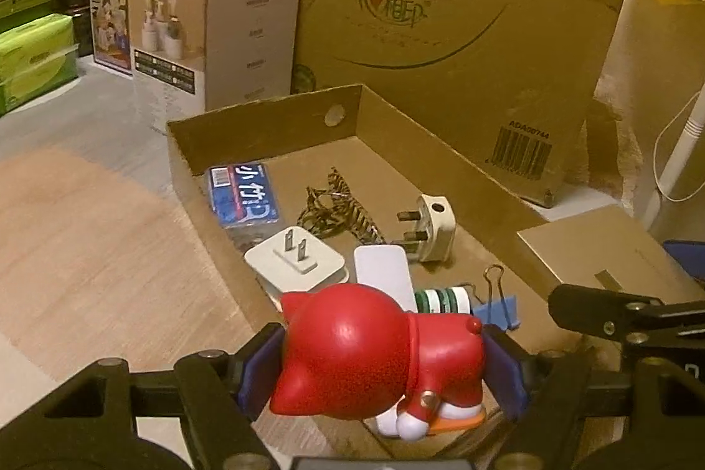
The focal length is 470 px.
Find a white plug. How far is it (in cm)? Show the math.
Pixel: (428, 227)
Edges: (427, 195), (427, 265)
Apparent size = 265 − 195 = 70 px
Physical size ≈ 5.5 cm
Depth = focal length × physical size / apparent size = 470 × 5.5 / 70 = 36.9 cm
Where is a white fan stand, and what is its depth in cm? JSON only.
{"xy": [701, 99], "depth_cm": 69.3}
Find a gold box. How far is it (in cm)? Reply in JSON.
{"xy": [602, 255], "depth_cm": 20.1}
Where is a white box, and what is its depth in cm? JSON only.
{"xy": [216, 24], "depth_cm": 36.7}
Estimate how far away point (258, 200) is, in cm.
35.1
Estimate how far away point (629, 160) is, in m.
0.589
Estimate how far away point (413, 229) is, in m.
0.403
